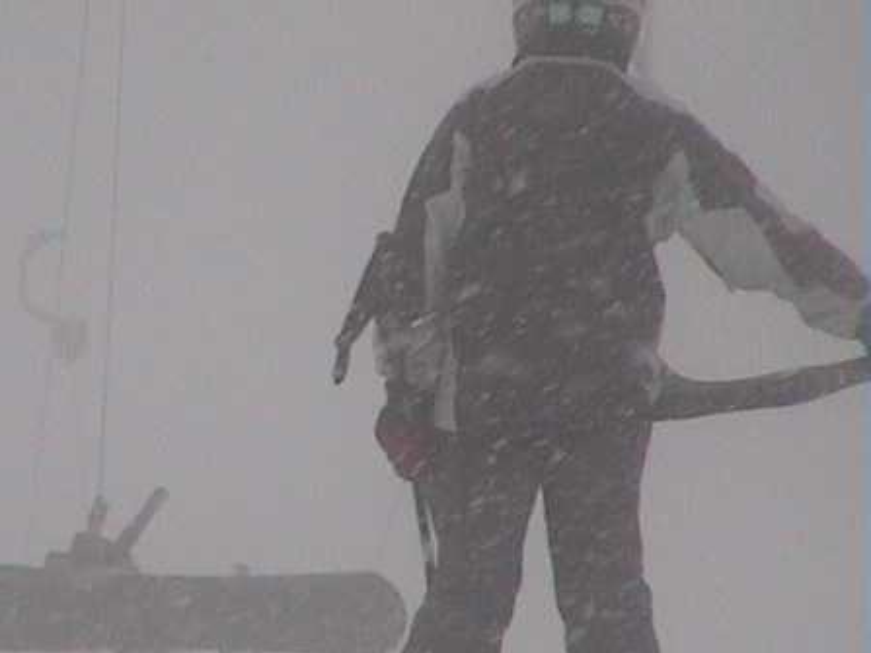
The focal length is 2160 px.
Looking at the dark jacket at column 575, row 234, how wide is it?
0.7m
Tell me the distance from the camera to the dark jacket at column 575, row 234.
4.6m
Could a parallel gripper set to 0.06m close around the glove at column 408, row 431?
No
